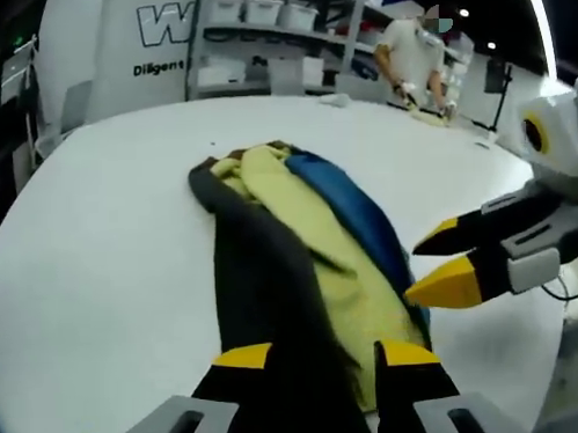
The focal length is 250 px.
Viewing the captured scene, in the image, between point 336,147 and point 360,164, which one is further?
point 336,147

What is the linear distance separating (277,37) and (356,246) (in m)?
2.880

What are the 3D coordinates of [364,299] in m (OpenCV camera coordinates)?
(0.049, 0.055, 0.150)

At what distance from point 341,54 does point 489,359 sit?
3.397 meters

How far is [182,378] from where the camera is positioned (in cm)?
12.1

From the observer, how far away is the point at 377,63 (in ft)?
4.369

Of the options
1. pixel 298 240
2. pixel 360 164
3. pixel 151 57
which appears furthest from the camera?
pixel 151 57

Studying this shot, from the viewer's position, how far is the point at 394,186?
35.7 centimetres

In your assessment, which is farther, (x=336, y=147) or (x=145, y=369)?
(x=336, y=147)

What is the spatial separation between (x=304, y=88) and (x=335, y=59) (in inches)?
44.92

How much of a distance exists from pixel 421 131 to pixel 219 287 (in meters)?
0.930

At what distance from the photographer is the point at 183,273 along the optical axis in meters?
0.192

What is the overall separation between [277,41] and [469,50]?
13.162ft

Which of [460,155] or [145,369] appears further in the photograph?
[460,155]

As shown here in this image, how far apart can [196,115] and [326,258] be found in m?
0.643

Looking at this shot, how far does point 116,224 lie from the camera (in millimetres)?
234

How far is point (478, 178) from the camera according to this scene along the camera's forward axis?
18.74 inches

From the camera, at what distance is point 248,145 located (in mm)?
441

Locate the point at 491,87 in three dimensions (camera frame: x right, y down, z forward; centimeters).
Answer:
(166.1, -117.6, 135.3)

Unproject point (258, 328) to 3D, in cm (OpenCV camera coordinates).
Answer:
(-2.2, 7.3, 15.0)

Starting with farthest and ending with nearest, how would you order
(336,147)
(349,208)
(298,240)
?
(336,147), (349,208), (298,240)

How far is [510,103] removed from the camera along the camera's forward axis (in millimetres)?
2961

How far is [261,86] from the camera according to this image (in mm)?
1987
